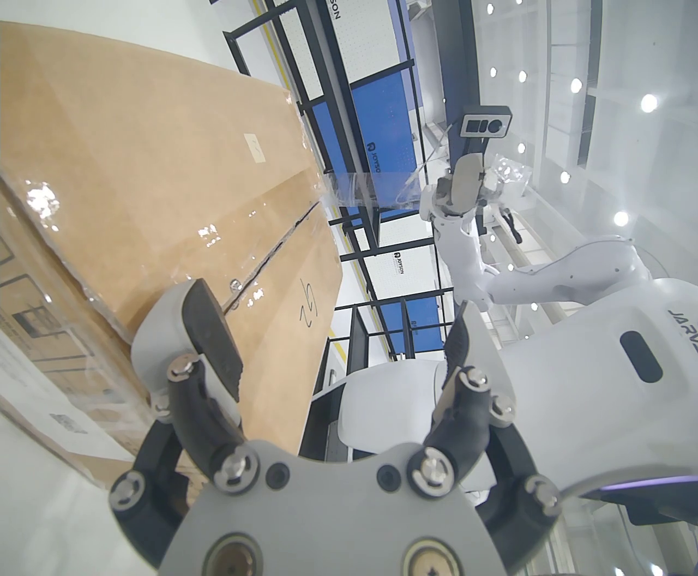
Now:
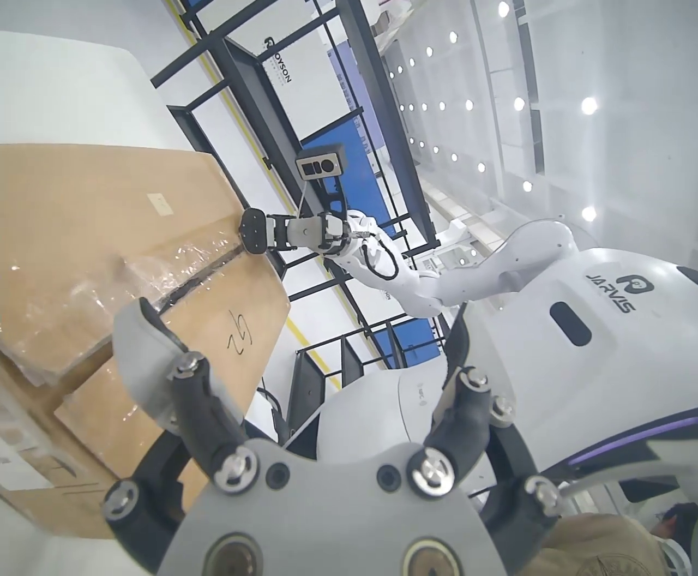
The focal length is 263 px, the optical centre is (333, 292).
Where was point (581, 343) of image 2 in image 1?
[649, 379]
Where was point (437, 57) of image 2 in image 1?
[497, 17]
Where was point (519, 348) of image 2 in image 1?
[581, 371]
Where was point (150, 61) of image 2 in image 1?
out of view
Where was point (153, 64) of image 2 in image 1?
out of view
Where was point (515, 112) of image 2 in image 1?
[570, 94]
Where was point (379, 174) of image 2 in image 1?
[417, 137]
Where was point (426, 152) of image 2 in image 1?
hidden
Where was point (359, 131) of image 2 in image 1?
[404, 85]
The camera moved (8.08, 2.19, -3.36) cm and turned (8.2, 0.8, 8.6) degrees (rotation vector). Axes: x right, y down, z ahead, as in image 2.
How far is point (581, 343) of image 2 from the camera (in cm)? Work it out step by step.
Match in image 1: (649, 379)
Lens distortion: too large to triangulate
Estimated depth: about 28.6 cm
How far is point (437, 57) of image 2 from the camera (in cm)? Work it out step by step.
Match in image 1: (497, 17)
Lens distortion: too large to triangulate
Estimated depth: about 496.9 cm
